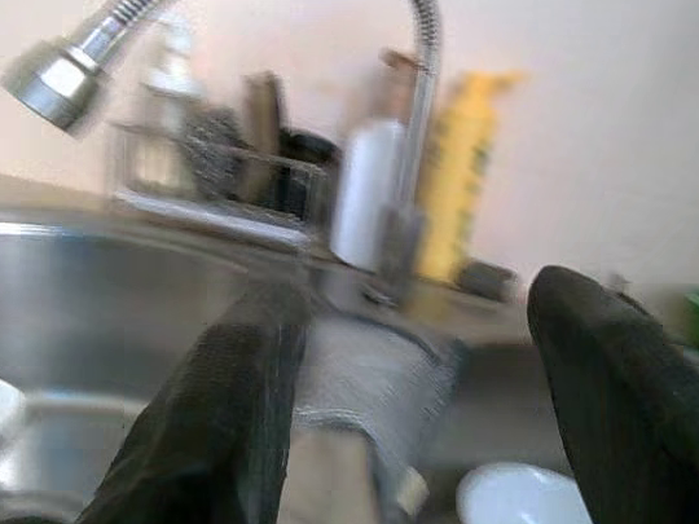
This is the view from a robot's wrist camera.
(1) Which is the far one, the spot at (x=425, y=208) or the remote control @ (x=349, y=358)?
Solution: I can't tell, because I don't see any remote control.
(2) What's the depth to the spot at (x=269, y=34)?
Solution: 51.7 cm
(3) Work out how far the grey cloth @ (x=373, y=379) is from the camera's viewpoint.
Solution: 28.8 cm
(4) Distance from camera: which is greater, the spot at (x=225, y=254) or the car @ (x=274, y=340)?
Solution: I'd need a view that shows the car, and this one doesn't.
